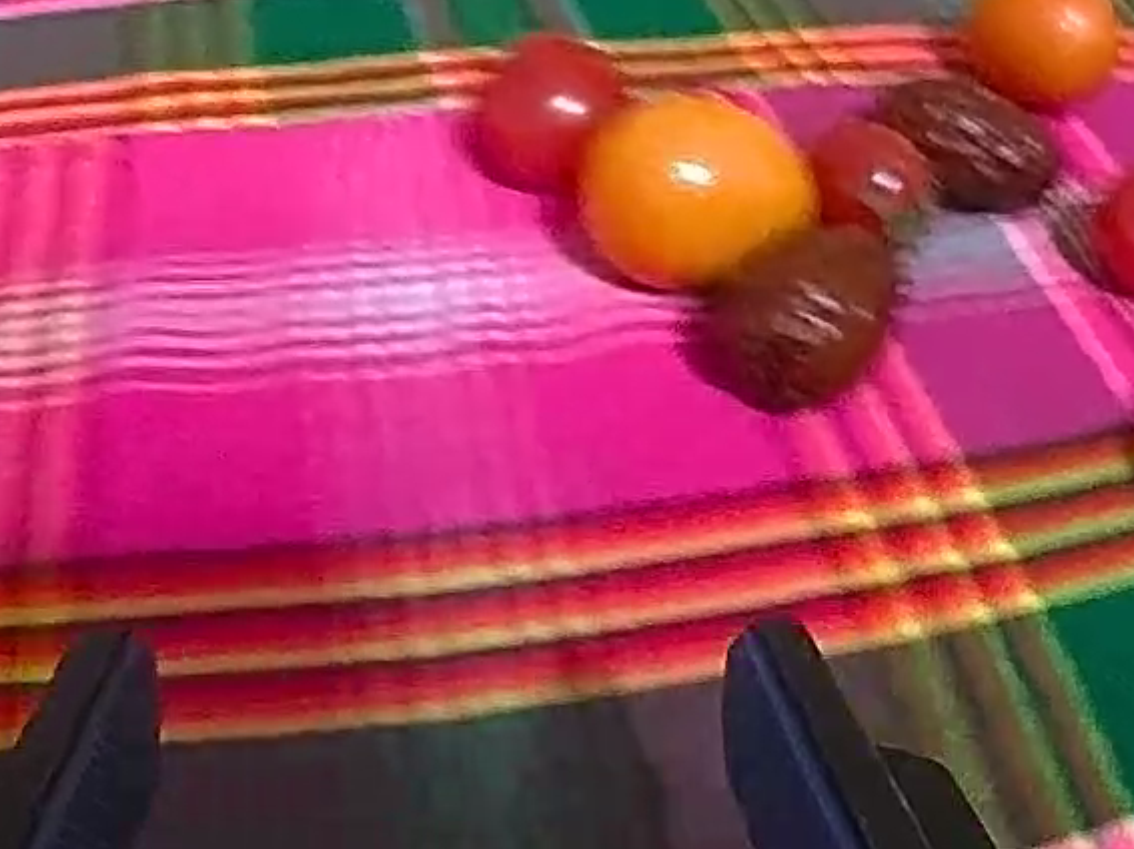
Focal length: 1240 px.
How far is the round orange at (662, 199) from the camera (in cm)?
21.7
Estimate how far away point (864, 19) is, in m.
0.287
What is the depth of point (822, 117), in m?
0.255
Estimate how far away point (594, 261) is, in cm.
22.1
